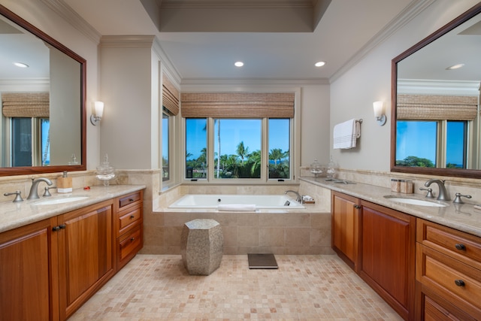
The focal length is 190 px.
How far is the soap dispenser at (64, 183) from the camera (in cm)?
175.3
